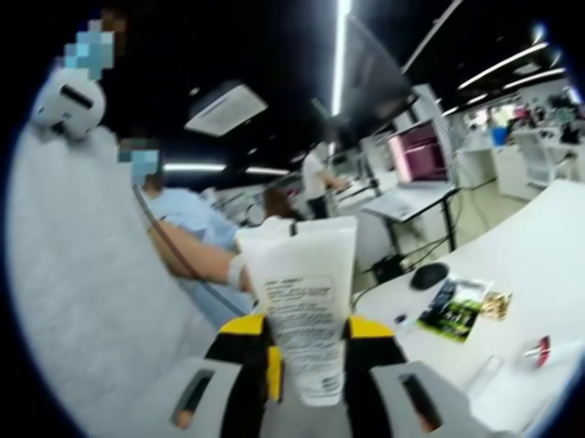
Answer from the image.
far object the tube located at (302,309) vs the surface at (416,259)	the surface at (416,259)
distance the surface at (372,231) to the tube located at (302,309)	1.71 m
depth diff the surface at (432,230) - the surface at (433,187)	1.12 m
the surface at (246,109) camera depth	2.28 m
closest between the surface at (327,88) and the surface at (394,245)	the surface at (394,245)
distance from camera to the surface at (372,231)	1.69 m
